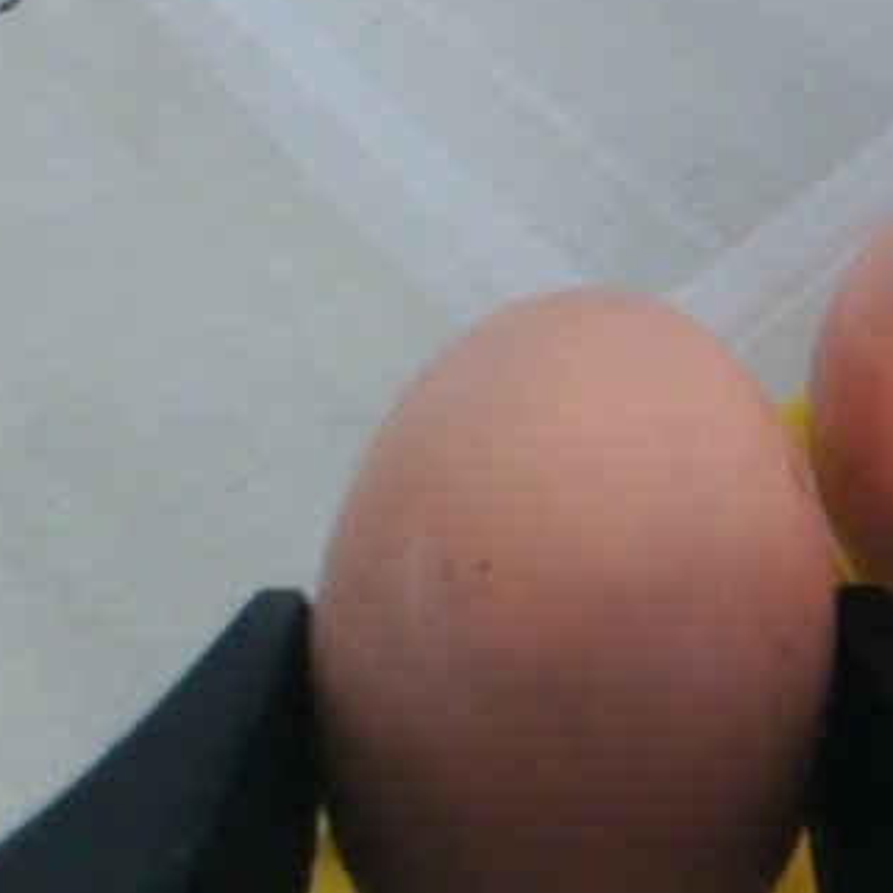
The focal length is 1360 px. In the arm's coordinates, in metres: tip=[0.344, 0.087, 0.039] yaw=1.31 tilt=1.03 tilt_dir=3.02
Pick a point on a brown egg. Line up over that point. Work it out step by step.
Brown egg: at (571, 652)
Going straight down, the gripper lands at: (572, 730)
Gap right in the picture ≈ 0.006 m
Gap up in the picture ≈ -0.009 m (measured in the arm's xy plane; from this camera angle, the point appears above the landing spot)
Picture right, in the arm's axes = (cos(yaw), sin(yaw)) = (cos(1.31), sin(1.31)) = (0.258, 0.966)
Picture up, in the arm's axes = (-sin(yaw), cos(yaw)) = (-0.966, 0.258)
Move = gap right × picture right + gap up × picture up = 0.006 × (0.258, 0.966) + (-0.009) × (-0.966, 0.258) = (0.010, 0.003) m
Goal = tip + move = (0.344, 0.087) + (0.010, 0.003) = (0.354, 0.090) m
Distance to move = √(0.010² + 0.003²) = 0.010 m
Lined up to begin with (within 0.02 m)? 0.010 < 0.02, so yes
